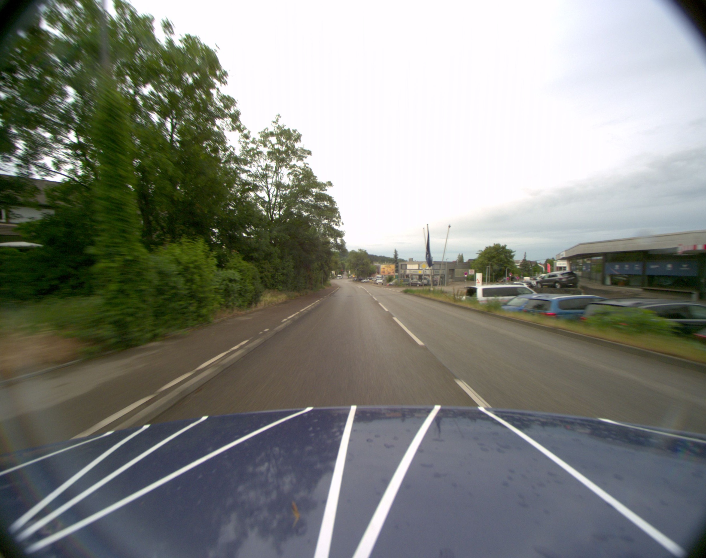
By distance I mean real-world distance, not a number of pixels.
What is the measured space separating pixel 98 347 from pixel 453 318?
9.84 m

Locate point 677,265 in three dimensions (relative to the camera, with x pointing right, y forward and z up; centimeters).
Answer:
(2322, 1782, 119)

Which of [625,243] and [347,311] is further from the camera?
[625,243]

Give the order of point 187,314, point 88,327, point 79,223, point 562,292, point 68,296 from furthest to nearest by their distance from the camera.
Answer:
point 562,292, point 68,296, point 79,223, point 187,314, point 88,327

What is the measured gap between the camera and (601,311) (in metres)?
6.13

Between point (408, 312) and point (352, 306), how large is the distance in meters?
4.37

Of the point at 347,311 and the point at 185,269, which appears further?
the point at 347,311

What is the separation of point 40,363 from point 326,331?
229 inches

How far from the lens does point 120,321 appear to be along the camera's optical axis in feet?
16.1

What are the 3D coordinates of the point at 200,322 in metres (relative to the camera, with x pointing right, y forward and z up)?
(-4.97, 7.99, -1.30)

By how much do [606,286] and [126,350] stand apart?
32.2 meters

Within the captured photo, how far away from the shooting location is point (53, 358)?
13.8 ft

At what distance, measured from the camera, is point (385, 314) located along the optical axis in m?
11.0

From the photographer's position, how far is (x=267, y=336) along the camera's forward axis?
23.4 ft

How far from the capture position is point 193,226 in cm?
1515

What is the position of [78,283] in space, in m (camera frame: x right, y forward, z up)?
(-13.22, 11.87, -0.10)

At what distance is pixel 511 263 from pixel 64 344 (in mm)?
91014

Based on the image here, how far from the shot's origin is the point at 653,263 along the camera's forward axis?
19346mm

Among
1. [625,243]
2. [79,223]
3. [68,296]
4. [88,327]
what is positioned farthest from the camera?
[625,243]

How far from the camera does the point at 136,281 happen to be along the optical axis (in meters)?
5.33

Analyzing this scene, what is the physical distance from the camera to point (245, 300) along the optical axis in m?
11.0

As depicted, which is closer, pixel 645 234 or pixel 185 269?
pixel 185 269

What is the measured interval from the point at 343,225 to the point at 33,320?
19.1 meters
